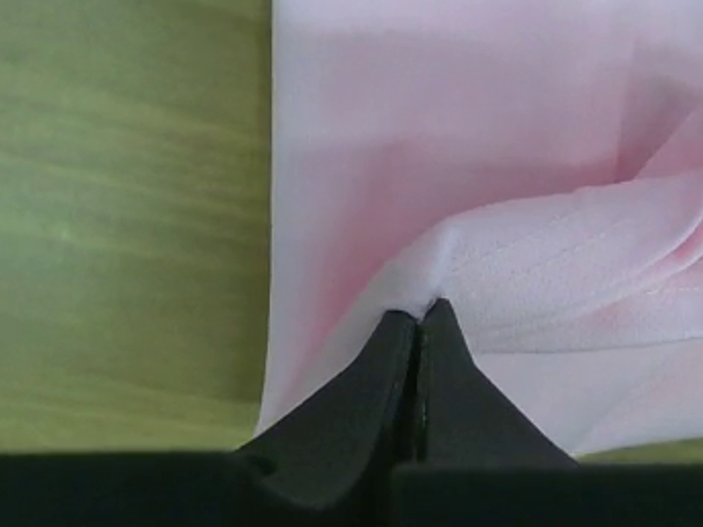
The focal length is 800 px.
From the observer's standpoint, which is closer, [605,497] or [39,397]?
[605,497]

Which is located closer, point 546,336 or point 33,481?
point 33,481

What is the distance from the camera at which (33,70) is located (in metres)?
0.199

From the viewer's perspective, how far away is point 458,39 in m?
0.205

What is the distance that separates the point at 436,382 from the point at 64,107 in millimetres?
140

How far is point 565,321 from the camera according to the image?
15.7cm

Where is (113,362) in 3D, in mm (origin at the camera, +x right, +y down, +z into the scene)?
(-63, 26, 227)

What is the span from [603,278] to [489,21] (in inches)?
3.32

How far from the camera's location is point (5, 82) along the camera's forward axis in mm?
199

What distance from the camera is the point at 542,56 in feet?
0.684

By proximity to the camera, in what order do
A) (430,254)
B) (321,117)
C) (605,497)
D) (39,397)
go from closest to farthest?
(605,497), (430,254), (321,117), (39,397)

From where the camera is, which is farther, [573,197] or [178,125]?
[178,125]

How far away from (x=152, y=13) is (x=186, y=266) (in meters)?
0.066

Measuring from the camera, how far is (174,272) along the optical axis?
0.725 ft

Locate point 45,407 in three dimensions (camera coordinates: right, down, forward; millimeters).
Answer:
(-81, 38, 229)

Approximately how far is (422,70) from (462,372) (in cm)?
11.9

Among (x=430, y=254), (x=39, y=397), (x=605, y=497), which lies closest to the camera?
(x=605, y=497)

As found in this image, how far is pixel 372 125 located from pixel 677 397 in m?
0.114

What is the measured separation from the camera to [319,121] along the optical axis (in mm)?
207

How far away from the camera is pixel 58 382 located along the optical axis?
227 mm

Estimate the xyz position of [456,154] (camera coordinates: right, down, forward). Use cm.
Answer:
(2.9, -3.0, 21.3)

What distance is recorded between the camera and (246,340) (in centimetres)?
23.1
